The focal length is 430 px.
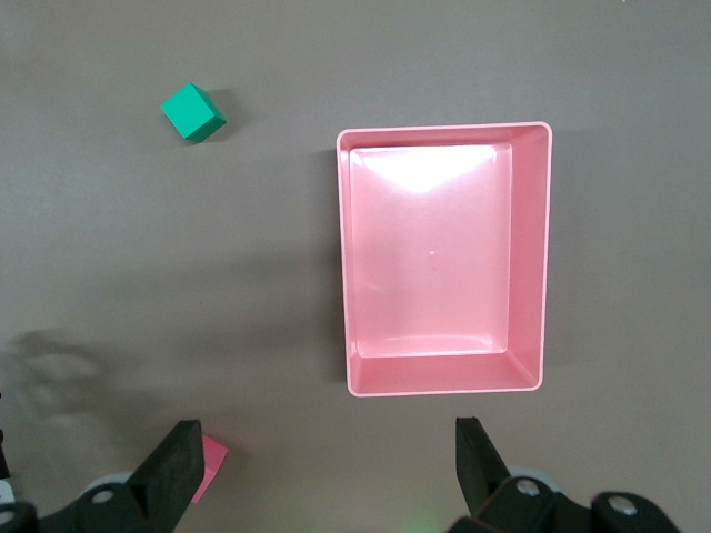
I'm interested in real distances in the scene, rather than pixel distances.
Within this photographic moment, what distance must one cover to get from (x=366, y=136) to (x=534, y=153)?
8.04 inches

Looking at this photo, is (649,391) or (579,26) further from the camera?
(649,391)

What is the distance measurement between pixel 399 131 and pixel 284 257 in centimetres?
23.7

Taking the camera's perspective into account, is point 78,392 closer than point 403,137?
No

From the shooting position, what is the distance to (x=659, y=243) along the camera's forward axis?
593mm

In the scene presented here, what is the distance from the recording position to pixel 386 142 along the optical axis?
546mm

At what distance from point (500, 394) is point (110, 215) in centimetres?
61.9

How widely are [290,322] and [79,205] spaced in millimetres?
336

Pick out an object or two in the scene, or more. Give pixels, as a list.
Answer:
- red cube (208, 464)

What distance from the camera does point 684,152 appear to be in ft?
1.87

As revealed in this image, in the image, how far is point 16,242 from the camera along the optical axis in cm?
60.5

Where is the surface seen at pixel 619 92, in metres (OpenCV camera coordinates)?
(0.341, -0.229, 0.556)

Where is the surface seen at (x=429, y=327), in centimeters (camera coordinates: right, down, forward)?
(10.3, 8.5, 62.1)

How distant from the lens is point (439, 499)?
0.68 meters

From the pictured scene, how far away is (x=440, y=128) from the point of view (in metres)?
0.48

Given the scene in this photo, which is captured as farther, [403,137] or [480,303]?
[480,303]

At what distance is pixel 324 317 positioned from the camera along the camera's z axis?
620mm

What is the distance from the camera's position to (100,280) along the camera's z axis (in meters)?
0.61
